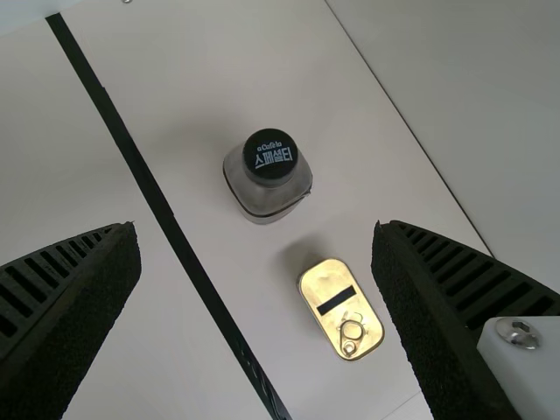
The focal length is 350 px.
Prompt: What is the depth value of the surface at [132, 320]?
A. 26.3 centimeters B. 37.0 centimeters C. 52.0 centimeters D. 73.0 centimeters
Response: B. 37.0 centimeters

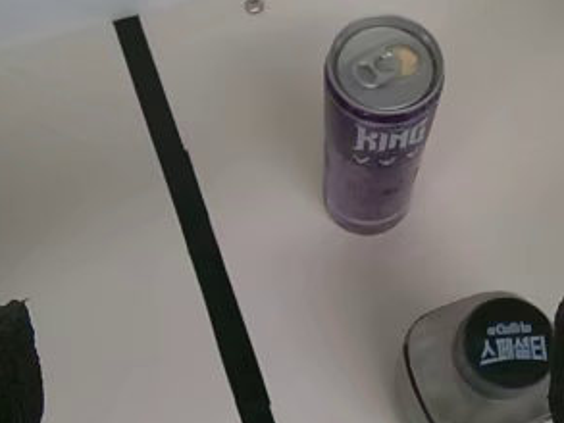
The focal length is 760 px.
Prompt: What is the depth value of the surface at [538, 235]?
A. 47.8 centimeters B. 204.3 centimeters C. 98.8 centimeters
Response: A. 47.8 centimeters

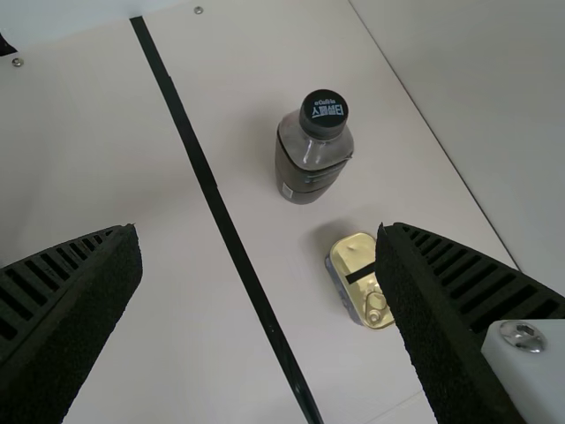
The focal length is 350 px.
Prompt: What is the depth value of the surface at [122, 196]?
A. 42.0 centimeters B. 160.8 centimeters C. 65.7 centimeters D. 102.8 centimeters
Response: A. 42.0 centimeters

